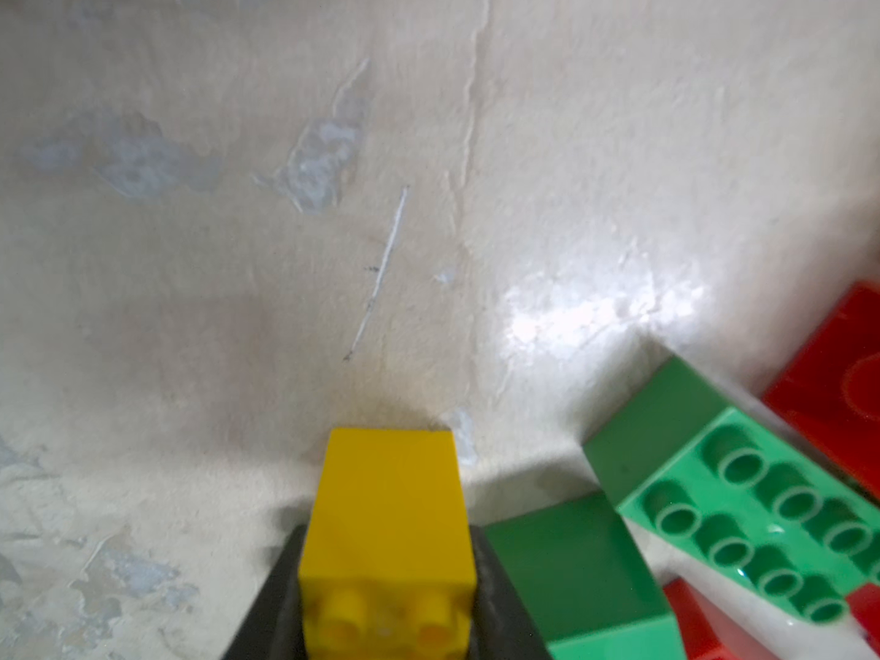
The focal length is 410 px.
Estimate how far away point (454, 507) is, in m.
0.09
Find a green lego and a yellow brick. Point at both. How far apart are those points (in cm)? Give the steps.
Green lego: pixel (696, 472), depth: about 8.8 cm
Yellow brick: pixel (389, 577), depth: about 7.1 cm
Difference in the image plane: about 6.6 cm
Depth difference = 8.8 - 7.1 = 1.7 cm
Straight-line distance = sqrt(difference in the image plane^2 + depth difference^2) = sqrt(6.6^2 + 1.7^2) = 6.8 cm
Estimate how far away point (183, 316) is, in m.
0.10
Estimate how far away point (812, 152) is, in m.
0.08
